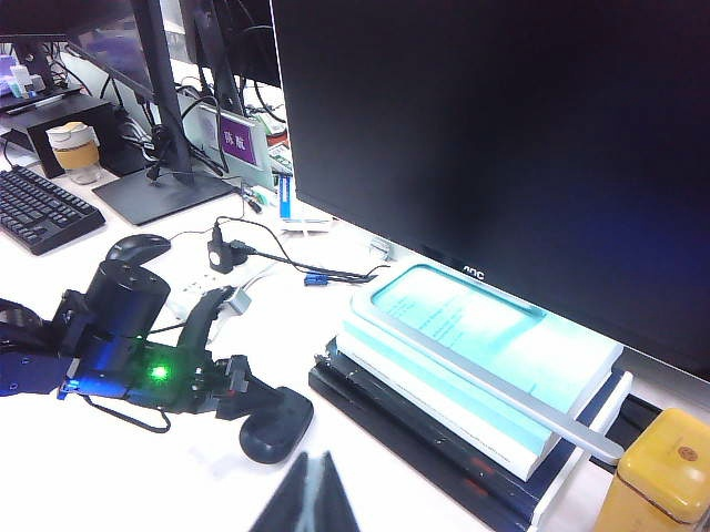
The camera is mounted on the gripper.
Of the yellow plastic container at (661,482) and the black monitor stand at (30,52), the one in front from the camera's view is the yellow plastic container.
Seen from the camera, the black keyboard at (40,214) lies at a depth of 37.7 inches.
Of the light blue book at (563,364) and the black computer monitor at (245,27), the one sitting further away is the black computer monitor.
